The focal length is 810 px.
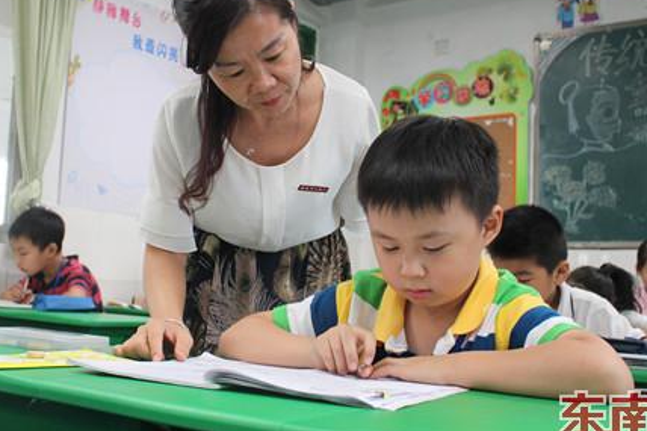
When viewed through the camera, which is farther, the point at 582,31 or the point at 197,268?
the point at 582,31

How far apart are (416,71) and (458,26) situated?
1.35 ft

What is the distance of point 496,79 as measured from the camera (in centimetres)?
514

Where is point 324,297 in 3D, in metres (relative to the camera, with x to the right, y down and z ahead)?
(0.00, 0.12, 1.23)

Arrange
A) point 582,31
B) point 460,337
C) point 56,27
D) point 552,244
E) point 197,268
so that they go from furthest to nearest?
point 582,31, point 56,27, point 552,244, point 197,268, point 460,337

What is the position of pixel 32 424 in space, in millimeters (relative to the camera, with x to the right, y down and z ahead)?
(-303, 217, 837)

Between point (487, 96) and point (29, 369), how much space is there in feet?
15.0

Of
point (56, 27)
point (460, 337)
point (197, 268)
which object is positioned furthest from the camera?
point (56, 27)

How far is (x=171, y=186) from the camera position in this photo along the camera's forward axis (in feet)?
4.75

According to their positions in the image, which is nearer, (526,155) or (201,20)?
(201,20)

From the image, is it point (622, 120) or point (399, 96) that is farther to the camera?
point (399, 96)

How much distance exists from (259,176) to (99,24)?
129 inches

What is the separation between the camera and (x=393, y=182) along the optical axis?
1.07 m

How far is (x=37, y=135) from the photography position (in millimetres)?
3974

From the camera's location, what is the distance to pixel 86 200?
14.0 feet

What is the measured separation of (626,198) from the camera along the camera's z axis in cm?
463

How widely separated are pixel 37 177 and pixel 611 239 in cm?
315

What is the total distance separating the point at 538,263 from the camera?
2138mm

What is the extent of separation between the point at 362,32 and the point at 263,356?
16.0 ft

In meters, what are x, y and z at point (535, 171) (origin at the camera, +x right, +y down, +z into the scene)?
(1.27, -0.27, 4.94)

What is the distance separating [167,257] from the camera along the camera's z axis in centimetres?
146

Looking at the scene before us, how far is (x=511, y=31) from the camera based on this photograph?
5.12m

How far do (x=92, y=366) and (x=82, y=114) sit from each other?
141 inches
